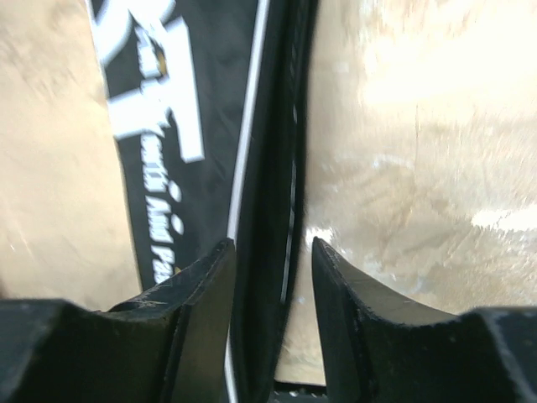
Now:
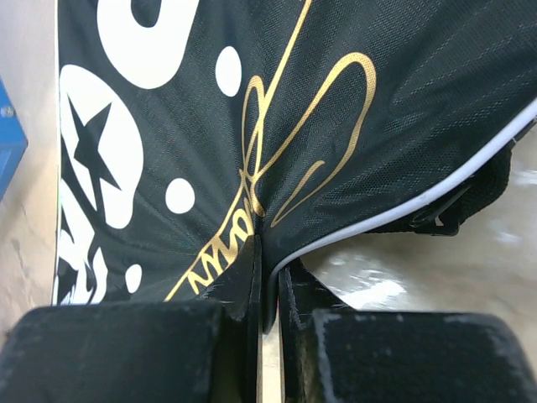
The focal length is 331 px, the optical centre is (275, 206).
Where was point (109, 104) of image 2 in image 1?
out of view
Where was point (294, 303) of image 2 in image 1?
on the gripper
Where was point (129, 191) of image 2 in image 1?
out of view
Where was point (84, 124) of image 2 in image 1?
out of view
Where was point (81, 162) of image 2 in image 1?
out of view
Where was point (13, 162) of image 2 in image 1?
out of view
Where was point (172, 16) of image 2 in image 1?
out of view
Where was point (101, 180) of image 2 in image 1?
out of view
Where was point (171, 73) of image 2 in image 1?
out of view
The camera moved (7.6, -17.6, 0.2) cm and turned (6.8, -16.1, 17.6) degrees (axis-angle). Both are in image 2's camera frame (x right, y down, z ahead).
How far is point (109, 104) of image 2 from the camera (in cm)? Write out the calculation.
In image 1: out of view, so can't triangulate
Depth: about 19.3 cm
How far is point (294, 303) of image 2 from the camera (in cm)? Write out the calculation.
In image 1: it moves with the camera, so can't triangulate
Depth: about 7.7 cm
